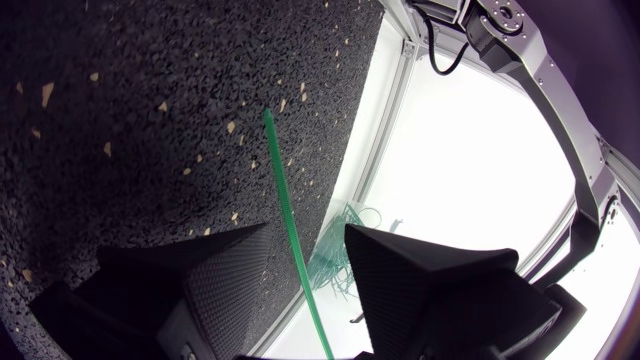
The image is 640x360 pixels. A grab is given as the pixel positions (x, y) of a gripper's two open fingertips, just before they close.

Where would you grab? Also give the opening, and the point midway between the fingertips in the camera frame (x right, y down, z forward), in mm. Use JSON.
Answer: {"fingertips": [[254, 188], [289, 151]], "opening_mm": 36, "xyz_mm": [-23, 0, 140]}

